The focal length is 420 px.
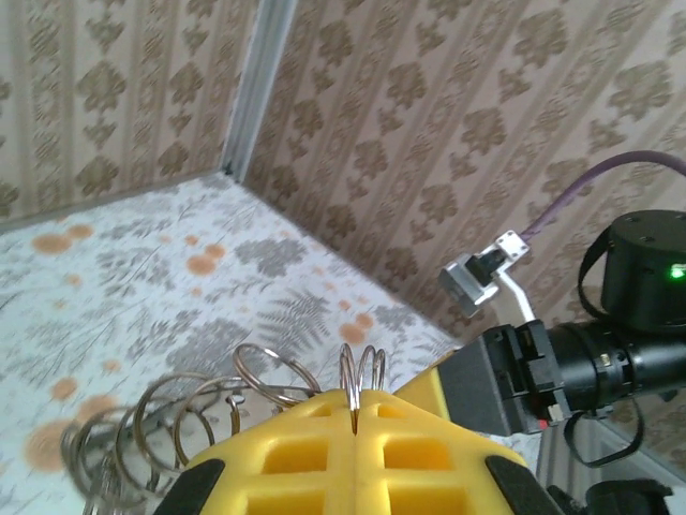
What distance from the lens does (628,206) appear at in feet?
1.866

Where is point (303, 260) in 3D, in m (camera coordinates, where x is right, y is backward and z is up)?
(-0.071, -0.700, -0.003)

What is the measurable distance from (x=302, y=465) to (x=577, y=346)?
25.6cm

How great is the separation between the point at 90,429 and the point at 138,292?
0.186 m

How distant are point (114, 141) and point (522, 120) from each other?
0.593m

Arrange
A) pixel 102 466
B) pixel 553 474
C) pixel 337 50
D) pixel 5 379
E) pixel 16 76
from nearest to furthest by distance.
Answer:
pixel 102 466 → pixel 5 379 → pixel 16 76 → pixel 553 474 → pixel 337 50

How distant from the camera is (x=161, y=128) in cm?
66.6

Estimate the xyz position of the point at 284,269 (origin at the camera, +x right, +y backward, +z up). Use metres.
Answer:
(-0.098, -0.662, -0.018)

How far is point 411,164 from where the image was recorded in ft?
2.287

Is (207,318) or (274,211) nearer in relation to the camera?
(207,318)

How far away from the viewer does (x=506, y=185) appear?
63.6 cm

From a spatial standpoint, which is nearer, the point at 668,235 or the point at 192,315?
the point at 668,235

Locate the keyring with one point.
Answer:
(268, 370)

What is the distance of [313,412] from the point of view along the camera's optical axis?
0.080 meters

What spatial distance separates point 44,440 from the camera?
1.186 ft

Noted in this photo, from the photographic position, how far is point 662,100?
0.513 metres

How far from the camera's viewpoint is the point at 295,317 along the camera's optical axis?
23.39 inches

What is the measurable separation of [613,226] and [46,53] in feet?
1.918
